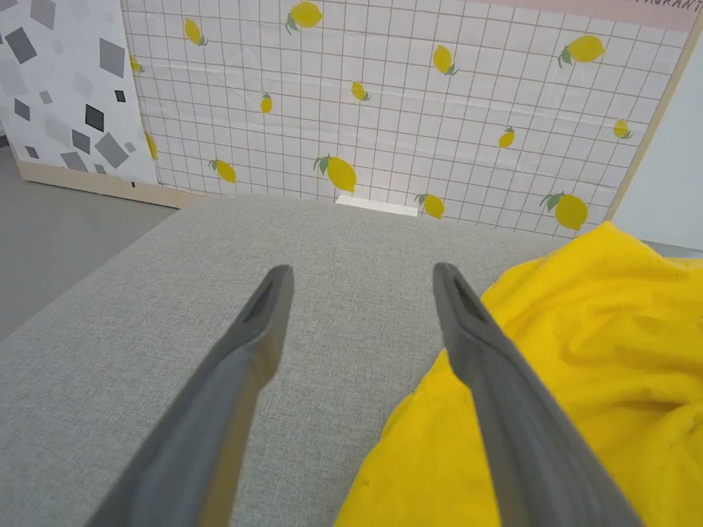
* **viewer distance to the garment at x=650, y=381 (cm):** 22.4
* **viewer distance to the spot at x=515, y=99 (cm):** 75.8
* **viewer distance to the lemon-print tiled panel at x=394, y=96 (cm):** 80.2
* **viewer distance to the spot at x=564, y=364 (cm):** 23.8
* **viewer distance to the spot at x=185, y=293 (cm):** 29.9
* **viewer distance to the spot at x=244, y=373 (cm):** 7.5
